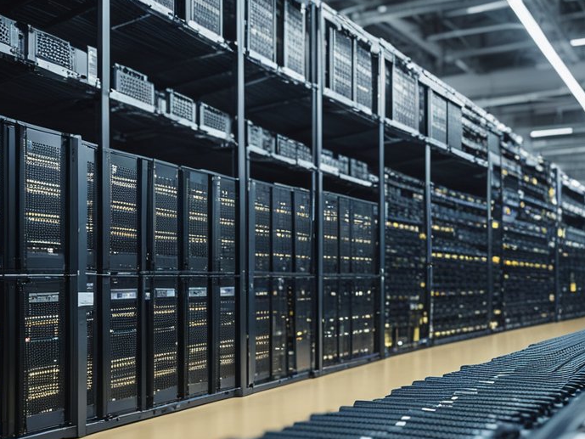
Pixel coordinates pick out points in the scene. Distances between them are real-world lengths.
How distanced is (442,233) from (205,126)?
5.13 m

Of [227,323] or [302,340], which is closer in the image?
[227,323]

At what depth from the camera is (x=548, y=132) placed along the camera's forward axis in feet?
59.1

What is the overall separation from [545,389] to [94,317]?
7.75 feet

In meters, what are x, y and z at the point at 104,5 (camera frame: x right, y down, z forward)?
(-1.09, -1.23, 3.67)

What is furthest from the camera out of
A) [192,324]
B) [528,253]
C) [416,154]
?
[528,253]

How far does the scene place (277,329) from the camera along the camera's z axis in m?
5.13

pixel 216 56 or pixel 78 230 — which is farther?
pixel 216 56

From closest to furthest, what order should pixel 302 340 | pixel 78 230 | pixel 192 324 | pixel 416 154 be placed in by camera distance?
pixel 78 230
pixel 192 324
pixel 302 340
pixel 416 154

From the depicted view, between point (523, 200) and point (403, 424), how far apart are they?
1037cm

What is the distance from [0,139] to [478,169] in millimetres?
8307

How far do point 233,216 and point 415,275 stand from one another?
147 inches

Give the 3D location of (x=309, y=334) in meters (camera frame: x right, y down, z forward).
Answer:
(0.15, 1.03, 5.54)

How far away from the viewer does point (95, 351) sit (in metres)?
3.49

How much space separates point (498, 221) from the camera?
10.5 m

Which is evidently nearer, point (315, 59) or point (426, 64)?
point (315, 59)

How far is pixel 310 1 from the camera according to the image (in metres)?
5.77

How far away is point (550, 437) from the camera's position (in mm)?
1786

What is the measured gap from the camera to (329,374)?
5.64 meters

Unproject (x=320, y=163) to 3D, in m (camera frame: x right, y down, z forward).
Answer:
(0.25, -0.51, 5.83)

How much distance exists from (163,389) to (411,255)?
4445 millimetres

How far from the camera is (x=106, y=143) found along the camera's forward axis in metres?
3.67

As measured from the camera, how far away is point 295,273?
17.6 feet
